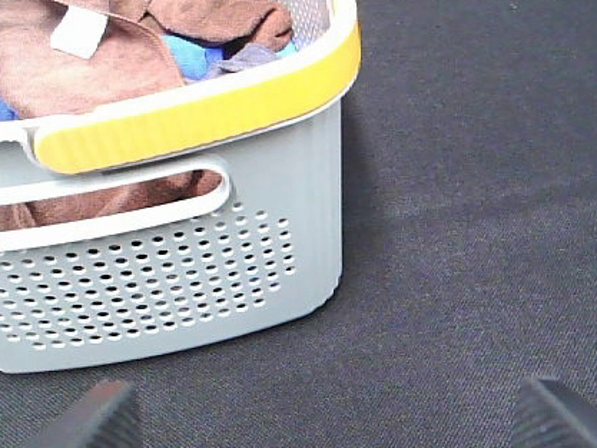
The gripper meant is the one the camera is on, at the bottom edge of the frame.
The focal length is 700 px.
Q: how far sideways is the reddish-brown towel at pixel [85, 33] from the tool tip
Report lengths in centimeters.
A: From here, 15 centimeters left.
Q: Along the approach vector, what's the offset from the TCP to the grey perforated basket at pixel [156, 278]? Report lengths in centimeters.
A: Around 24 centimeters forward.
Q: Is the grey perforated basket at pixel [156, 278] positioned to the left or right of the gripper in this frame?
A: My answer: left.
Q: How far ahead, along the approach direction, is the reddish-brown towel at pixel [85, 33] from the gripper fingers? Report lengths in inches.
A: Estimated 15 inches.
